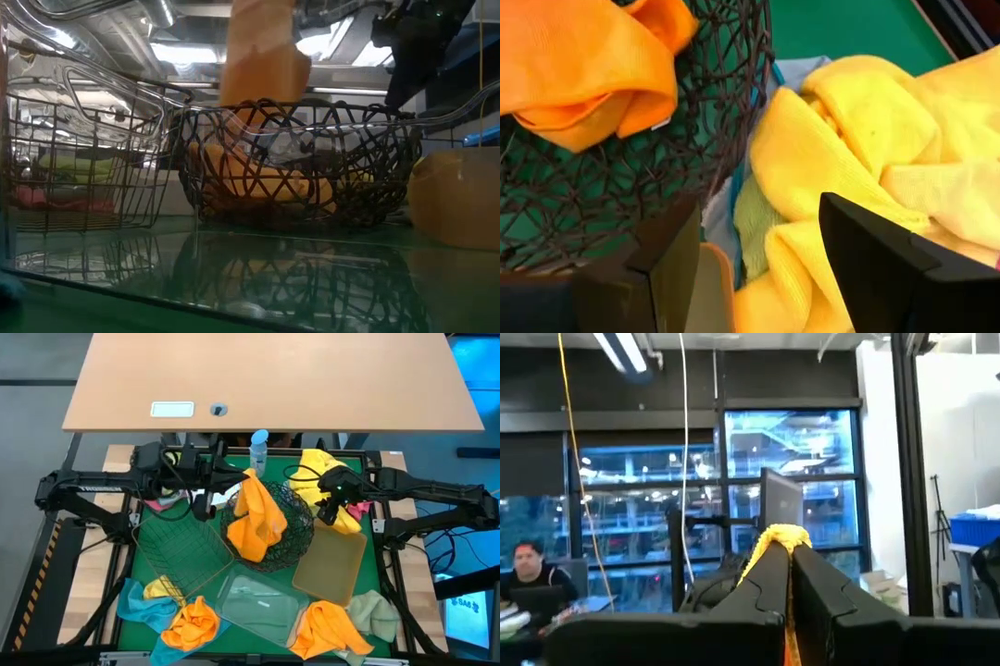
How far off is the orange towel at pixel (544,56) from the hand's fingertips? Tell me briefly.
Around 0.216 m, I'd say.
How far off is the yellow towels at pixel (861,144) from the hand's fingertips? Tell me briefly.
Around 0.134 m, I'd say.
